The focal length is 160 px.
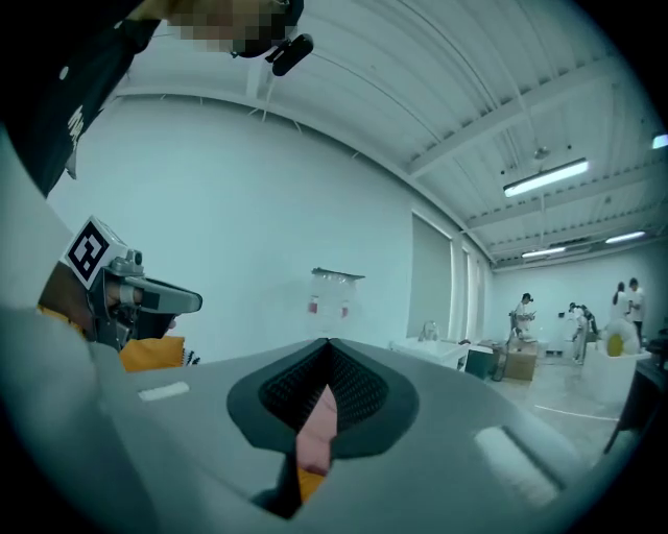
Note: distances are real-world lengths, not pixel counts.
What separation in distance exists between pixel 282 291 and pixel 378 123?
180.3cm

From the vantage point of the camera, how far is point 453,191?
73.83 inches

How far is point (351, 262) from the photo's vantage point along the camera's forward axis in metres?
1.341

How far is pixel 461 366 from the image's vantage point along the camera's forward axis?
121.8 centimetres

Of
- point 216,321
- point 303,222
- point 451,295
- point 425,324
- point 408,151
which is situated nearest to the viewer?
point 216,321

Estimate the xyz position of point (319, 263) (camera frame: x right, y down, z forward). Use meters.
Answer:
(-0.112, -0.016, 1.215)

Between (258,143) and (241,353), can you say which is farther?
(258,143)

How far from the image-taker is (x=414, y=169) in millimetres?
1576

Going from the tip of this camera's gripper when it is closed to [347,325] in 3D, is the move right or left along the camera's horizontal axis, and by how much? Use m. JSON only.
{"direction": "right", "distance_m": 0.079}

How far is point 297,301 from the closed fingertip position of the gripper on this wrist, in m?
1.034

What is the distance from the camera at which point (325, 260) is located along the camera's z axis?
1239mm

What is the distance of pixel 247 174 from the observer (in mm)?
1080

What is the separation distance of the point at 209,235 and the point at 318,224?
825mm

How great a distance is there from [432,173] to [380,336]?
2.058 meters

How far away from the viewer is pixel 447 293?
86.32 inches

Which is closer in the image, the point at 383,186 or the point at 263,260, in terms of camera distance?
the point at 263,260

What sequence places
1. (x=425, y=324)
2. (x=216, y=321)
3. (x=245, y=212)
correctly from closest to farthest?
(x=216, y=321) → (x=245, y=212) → (x=425, y=324)

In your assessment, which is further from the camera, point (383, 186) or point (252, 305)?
point (383, 186)

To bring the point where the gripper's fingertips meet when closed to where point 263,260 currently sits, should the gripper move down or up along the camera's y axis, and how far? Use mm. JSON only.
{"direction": "up", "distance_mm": 90}

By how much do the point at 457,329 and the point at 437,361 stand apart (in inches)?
66.13

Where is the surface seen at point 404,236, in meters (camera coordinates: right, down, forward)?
(0.821, -0.344, 1.747)

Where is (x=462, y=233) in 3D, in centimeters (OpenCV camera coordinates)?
(247.4, -62.5, 252.3)

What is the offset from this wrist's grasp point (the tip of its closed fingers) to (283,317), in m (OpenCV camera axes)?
(-0.342, 0.304, 0.917)

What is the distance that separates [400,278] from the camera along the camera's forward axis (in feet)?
5.156

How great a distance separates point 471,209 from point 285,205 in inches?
113.81

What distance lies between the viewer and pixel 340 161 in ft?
5.025

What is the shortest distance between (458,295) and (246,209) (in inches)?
128.21
